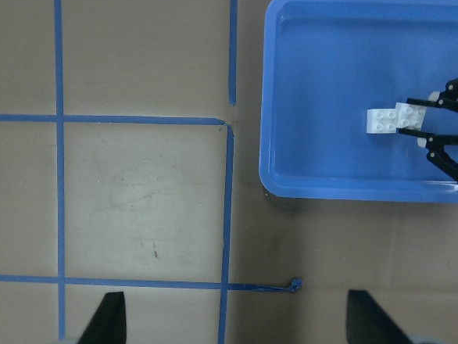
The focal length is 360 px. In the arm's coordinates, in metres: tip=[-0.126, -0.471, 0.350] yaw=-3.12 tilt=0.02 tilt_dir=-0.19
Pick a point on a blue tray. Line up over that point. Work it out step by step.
Blue tray: pixel (347, 53)
Spot straight below the gripper: (223, 179)
Gap right in the picture ≈ 0.170 m
Gap up in the picture ≈ 0.171 m
Picture right, in the arm's axes = (cos(yaw), sin(yaw)) = (cos(-3.12), sin(-3.12)) = (-1.000, -0.022)
Picture up, in the arm's axes = (-sin(yaw), cos(yaw)) = (0.022, -1.000)
Move = gap right × picture right + gap up × picture up = 0.170 × (-1.000, -0.022) + 0.171 × (0.022, -1.000) = (-0.166, -0.175) m
Target = tip + move = (-0.126, -0.471) + (-0.166, -0.175) = (-0.292, -0.646) m
Distance to move = √((-0.166)² + (-0.175)²) = 0.241 m
Already lined up (within 0.02 m)? 0.241 ≥ 0.02, so no
